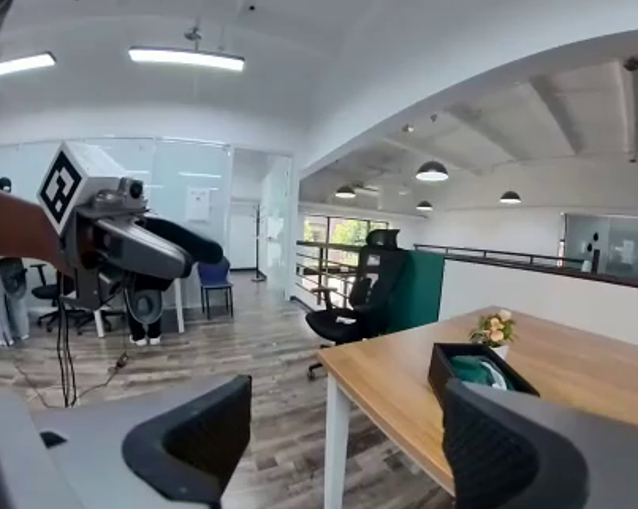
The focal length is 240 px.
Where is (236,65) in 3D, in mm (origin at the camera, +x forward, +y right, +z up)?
(2164, -928, 2015)

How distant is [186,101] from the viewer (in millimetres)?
2986

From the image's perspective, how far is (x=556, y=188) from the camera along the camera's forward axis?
154.06 inches

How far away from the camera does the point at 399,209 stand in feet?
21.988

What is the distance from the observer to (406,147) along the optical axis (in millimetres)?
5145

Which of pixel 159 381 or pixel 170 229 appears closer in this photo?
pixel 170 229

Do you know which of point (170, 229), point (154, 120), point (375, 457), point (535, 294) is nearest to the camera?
point (170, 229)

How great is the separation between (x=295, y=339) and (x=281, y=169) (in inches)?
115.20

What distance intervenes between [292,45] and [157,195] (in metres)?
2.672

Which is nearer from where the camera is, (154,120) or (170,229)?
(170,229)

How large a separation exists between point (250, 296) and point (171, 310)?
1.361m

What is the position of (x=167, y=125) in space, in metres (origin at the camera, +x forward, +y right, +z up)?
(2.951, -2.193, 1.823)

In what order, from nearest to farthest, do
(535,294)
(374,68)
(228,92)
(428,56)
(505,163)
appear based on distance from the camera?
(535,294), (428,56), (374,68), (228,92), (505,163)

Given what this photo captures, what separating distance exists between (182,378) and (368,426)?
1393mm

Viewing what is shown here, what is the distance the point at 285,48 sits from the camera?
259.9 centimetres

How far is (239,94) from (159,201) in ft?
6.491

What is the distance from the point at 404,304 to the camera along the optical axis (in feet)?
5.573

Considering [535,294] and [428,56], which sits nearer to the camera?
[535,294]

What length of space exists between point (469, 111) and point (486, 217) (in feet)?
11.429

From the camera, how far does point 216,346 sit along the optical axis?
7.145 ft

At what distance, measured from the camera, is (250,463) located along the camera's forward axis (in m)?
0.924

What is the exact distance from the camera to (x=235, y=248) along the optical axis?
17.084 ft

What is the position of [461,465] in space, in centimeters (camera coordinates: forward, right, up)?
(5.6, 4.7, -7.3)
